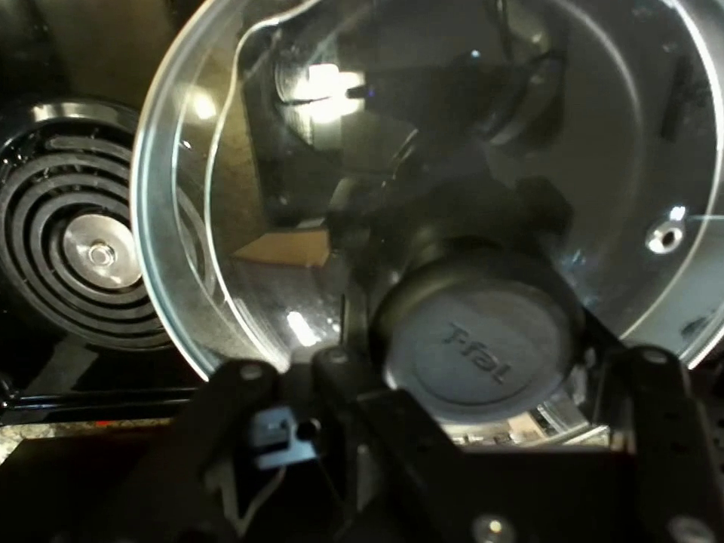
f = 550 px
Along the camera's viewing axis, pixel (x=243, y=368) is 0.118 meters out.
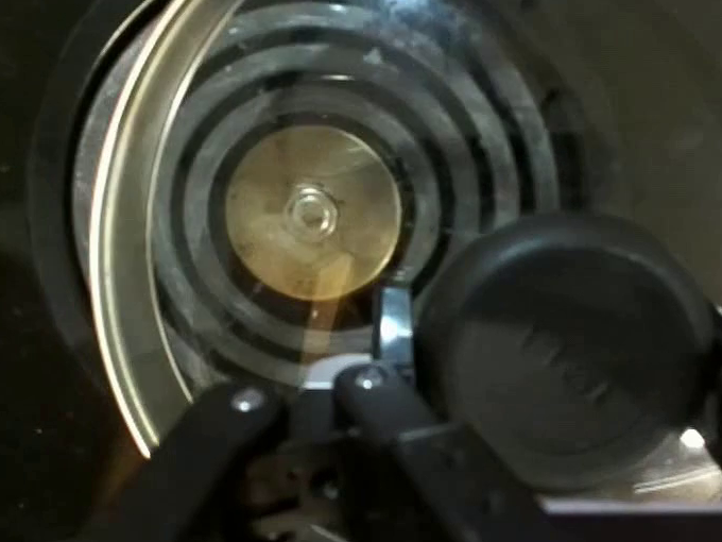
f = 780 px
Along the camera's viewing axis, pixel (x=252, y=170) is 0.235 meters out.
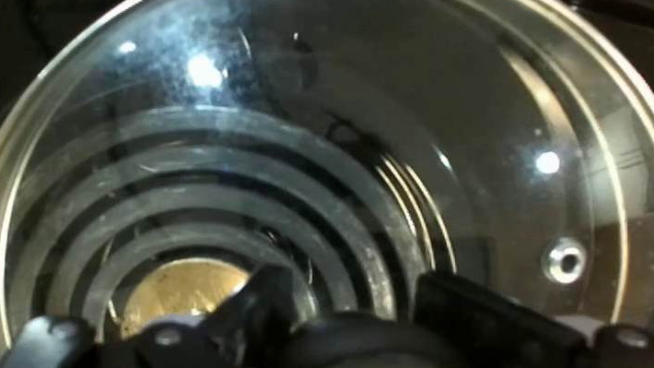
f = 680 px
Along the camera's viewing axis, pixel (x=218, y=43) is 0.196 meters out.
